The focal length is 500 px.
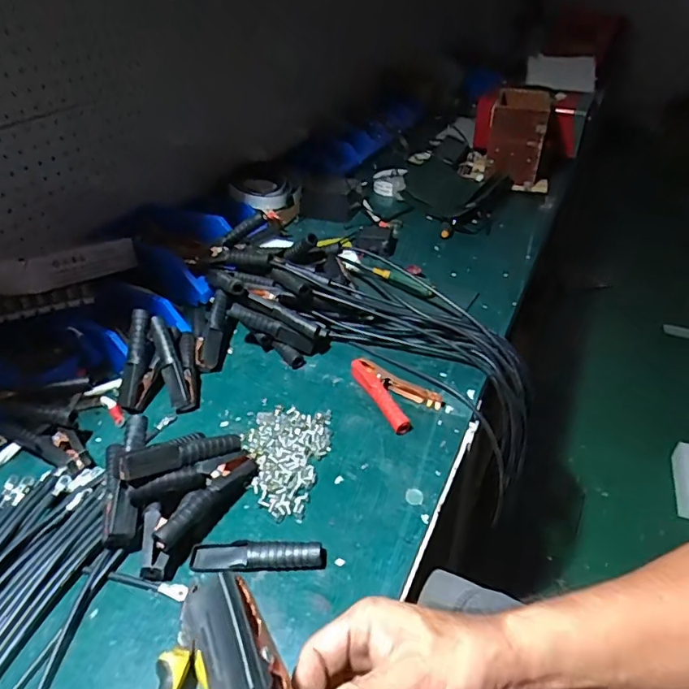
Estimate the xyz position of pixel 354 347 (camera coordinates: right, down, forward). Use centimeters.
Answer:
(1.6, 0.4, 79.5)

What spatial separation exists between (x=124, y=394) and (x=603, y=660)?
61.6 cm

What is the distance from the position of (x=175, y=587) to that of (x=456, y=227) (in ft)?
2.928

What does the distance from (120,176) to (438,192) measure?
2.336ft

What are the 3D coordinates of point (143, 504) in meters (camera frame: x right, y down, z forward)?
(-0.220, 0.174, 0.549)

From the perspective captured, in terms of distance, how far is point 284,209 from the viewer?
3.495 ft

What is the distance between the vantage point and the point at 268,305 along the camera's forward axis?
0.764 meters

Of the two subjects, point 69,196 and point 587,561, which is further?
point 587,561

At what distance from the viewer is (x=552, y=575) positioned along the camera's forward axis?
1266 mm

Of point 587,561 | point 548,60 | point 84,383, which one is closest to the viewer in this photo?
point 84,383

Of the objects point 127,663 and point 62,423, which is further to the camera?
point 62,423

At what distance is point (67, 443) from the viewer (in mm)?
613

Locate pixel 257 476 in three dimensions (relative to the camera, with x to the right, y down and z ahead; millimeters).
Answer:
(-105, 160, 608)

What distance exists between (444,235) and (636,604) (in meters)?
0.874

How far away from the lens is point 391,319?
0.799 metres

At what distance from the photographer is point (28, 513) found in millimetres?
566

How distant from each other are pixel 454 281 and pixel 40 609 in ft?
2.505

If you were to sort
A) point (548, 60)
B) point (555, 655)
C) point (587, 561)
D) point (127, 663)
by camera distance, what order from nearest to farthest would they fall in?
1. point (555, 655)
2. point (127, 663)
3. point (587, 561)
4. point (548, 60)

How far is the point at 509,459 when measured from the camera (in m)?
0.792

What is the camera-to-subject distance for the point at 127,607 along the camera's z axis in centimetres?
50.0

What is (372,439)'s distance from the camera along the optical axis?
25.85 inches

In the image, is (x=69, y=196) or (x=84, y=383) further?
(x=69, y=196)

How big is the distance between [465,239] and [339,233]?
0.916 feet
